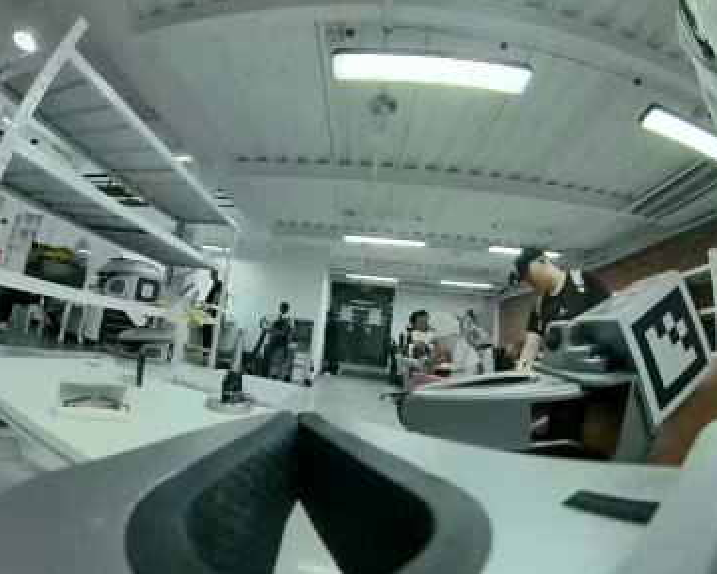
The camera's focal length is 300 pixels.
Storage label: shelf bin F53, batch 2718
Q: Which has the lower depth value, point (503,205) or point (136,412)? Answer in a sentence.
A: Out of point (503,205) and point (136,412), closest to the camera is point (136,412).
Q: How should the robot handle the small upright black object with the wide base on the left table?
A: Grip it gently around its upright part and keep it level so that it doesn't tip over.
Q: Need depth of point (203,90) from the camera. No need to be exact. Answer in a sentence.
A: From the viewpoint of this photo, point (203,90) is 194 centimeters away.
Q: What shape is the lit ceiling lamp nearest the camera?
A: It is a long, narrow rectangle.
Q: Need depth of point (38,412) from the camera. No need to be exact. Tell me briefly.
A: The photo places point (38,412) at a depth of 36 centimeters.
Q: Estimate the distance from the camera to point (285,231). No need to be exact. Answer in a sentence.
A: The distance between the camera and point (285,231) comes out to 450 centimeters.
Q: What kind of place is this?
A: An indoor workshop or lab
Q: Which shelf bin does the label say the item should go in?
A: Bin F53
